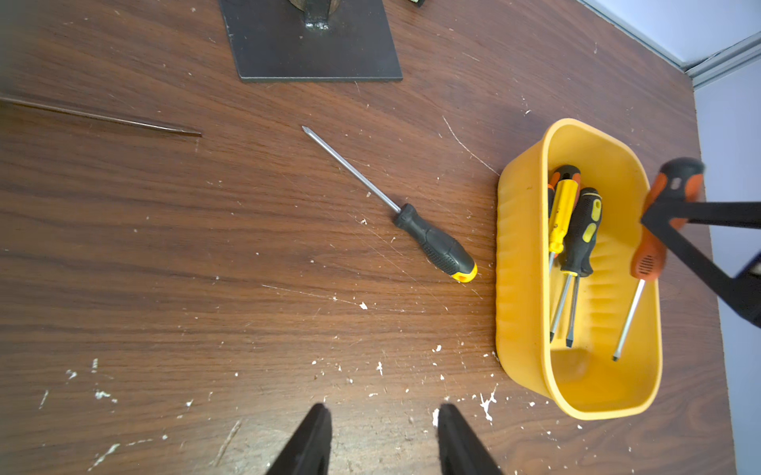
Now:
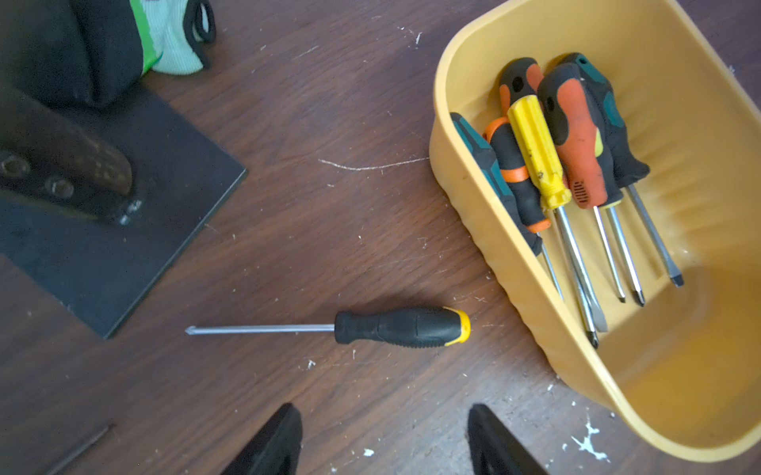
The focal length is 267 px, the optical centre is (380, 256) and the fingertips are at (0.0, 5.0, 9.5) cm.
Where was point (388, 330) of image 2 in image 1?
[433, 237]
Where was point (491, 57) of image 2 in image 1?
[565, 151]
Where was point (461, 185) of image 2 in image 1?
[522, 193]
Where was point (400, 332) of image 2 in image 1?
[438, 243]
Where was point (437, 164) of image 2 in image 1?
[506, 178]
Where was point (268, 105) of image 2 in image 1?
[434, 60]
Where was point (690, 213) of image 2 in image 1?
[601, 316]
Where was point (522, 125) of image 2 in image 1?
[563, 193]
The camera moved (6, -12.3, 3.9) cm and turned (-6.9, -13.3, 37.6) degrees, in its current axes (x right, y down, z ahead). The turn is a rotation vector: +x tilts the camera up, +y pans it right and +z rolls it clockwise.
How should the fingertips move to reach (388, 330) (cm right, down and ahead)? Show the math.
Match in image 1: (433, 237)
Lens distortion: small
Without the rotation = (433, 237) rotated by (6.9, 13.3, -37.6) degrees = (463, 152)
Shift in y = 152 - 330 = -178 px
Pixels from centre = 152 - 256 = -104 px
Depth = (focal length * move down - pixels from centre * move ahead) / shift = (267 * (-12.3) - (-104) * 3.9) / (-178) = (-3284.1 - (-405.6)) / (-178) = -2878.5 / (-178) = 16.2 cm
Right of the camera: about 0.5 cm
Down from the camera: about 4.2 cm
From the fingertips = (right, down, depth) - fingertips = (0.5, 4.2, 16.2) - (0.0, 5.0, 9.5) = (0.5, -0.8, 6.7) cm
If I closed now, would that point be between the fingertips? no
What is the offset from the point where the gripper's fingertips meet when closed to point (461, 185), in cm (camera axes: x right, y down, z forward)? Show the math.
Match in image 1: (522, 193)
Lens distortion: small
Without the rotation = (522, 193) rotated by (6.9, 13.3, -37.6) degrees = (522, 35)
Shift in y = 35 - 185 = -150 px
Pixels from centre = 35 - 256 = -221 px
Depth = (focal length * move down - pixels from centre * move ahead) / shift = (267 * (-12.3) - (-221) * 3.9) / (-150) = (-3284.1 - (-861.9)) / (-150) = -2422.2 / (-150) = 16.1 cm
Right of the camera: about 4.9 cm
Down from the camera: about -4.0 cm
From the fingertips = (right, down, depth) - fingertips = (4.9, -4.0, 16.1) - (0.0, 5.0, 9.5) = (4.9, -9.0, 6.6) cm
If I closed now, would that point be between the fingertips? no
